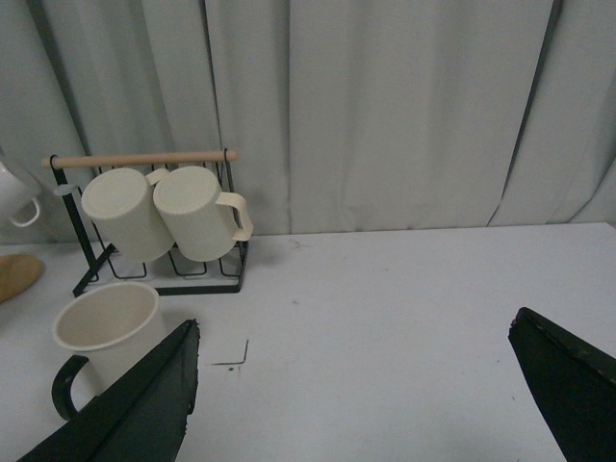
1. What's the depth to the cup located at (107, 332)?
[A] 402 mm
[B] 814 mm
[A] 402 mm
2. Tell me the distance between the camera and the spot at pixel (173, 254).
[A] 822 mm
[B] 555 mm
[B] 555 mm
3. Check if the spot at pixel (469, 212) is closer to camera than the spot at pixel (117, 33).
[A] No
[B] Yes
[A] No
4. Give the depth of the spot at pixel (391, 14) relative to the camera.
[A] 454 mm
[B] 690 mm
[A] 454 mm
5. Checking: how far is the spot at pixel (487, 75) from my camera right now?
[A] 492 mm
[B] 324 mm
[A] 492 mm
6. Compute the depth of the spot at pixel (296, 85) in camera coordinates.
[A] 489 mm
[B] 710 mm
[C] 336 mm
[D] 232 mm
[A] 489 mm
